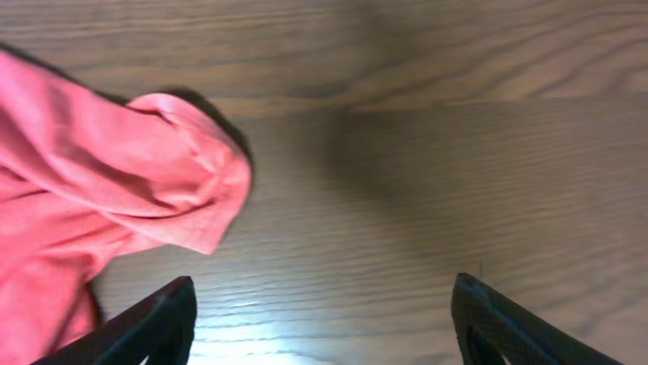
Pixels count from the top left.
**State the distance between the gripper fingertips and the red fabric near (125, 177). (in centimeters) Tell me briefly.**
20.3 cm, roughly.

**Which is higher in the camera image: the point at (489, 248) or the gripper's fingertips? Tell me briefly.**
The point at (489, 248) is higher in the camera image.

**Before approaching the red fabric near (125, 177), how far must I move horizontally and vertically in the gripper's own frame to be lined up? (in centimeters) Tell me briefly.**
It's 14.2 cm to the left and 2.5 cm down.

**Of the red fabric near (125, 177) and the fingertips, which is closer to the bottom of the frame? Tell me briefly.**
The fingertips are nearer the bottom of the frame than the red fabric near (125, 177).

